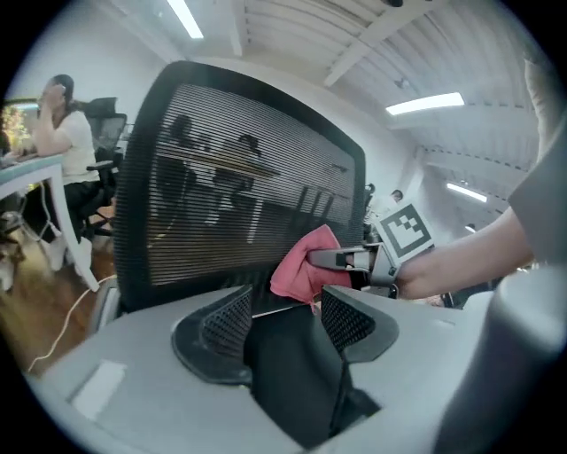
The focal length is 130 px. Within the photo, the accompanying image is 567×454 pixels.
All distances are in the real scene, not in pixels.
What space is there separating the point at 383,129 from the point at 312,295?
367.5 cm

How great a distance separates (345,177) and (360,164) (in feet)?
0.239

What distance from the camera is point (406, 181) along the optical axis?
278.6 centimetres

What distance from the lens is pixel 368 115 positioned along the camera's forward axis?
82.01 inches

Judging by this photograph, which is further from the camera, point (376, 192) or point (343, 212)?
point (376, 192)

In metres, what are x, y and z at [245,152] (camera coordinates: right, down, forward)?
(-0.066, -0.118, 0.204)

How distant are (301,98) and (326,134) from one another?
2.597m

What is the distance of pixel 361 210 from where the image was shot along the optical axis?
31.9cm

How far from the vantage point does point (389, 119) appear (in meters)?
2.054

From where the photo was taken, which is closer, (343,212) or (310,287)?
(310,287)

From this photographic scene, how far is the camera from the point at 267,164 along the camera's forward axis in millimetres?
225

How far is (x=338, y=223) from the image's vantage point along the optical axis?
0.975 feet

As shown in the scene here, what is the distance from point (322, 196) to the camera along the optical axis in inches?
11.04

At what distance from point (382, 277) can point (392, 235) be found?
5.7 centimetres

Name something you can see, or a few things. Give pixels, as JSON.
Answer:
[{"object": "mesh", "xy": [244, 191]}]

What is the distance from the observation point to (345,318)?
0.224ft

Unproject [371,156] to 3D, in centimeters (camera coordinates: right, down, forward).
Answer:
(191.4, -147.4, 249.4)

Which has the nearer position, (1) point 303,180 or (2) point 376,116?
(1) point 303,180
